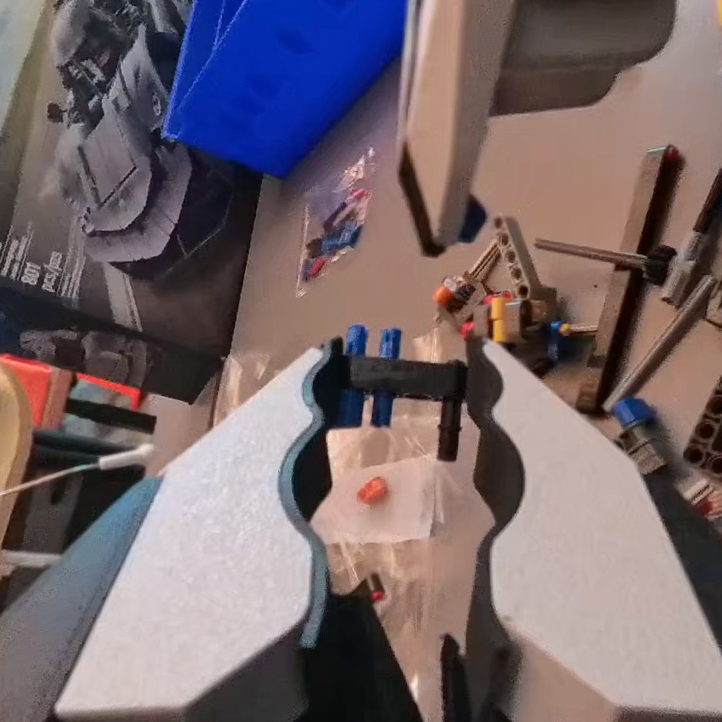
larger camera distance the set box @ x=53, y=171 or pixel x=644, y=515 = set box @ x=53, y=171
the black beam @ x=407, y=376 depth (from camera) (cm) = 14
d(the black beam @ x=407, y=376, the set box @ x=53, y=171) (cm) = 47
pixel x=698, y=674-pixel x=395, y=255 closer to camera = pixel x=698, y=674
